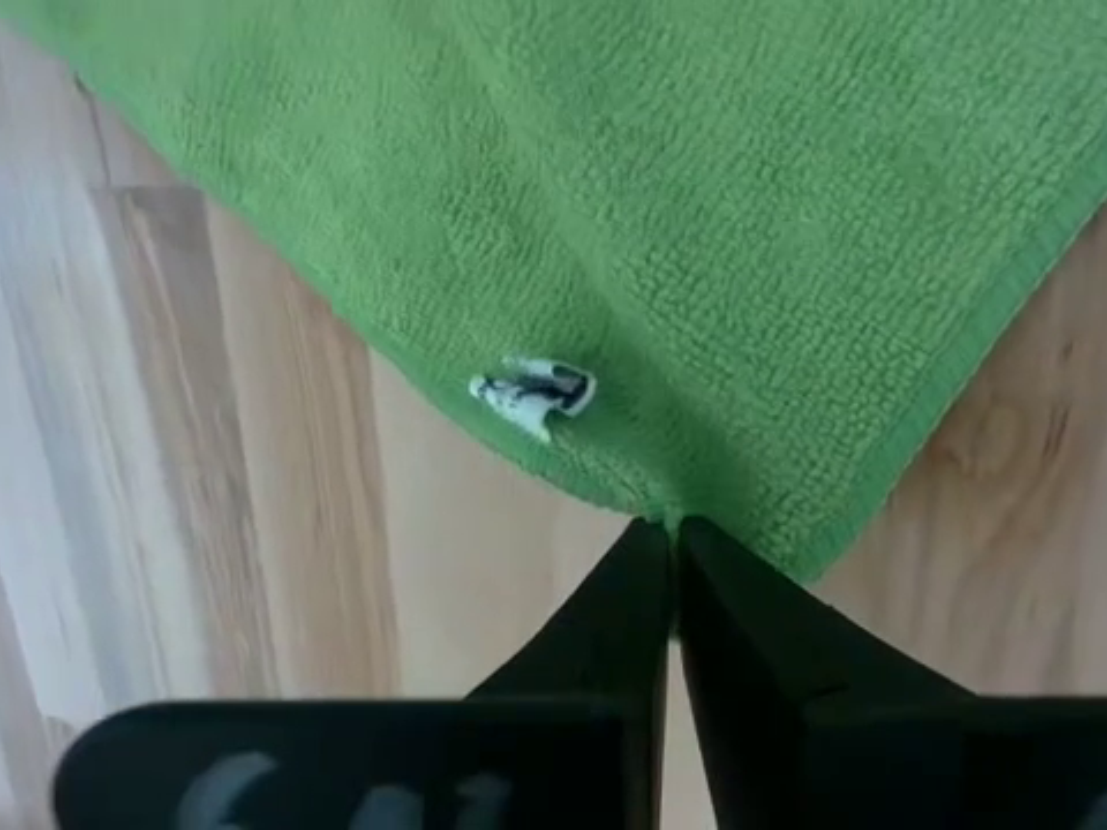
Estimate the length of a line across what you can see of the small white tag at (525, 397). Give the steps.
Actual size ≈ 1.3 cm
Edge pixels: (511, 420), (550, 360)
Apparent size = √((550 - 511)² + (420 - 360)²) = 72 px
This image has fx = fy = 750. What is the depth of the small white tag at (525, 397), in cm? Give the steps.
Depth = focal length · actual size / apparent size = 750 · 1.3 / 72 = 13.5 cm
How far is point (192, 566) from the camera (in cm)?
20.5
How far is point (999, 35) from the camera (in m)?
0.094
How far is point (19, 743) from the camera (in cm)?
28.7
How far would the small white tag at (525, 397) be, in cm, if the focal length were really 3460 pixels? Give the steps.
Depth = focal length · actual size / apparent size = 3460 · 1.3 / 72 = 62.5 cm
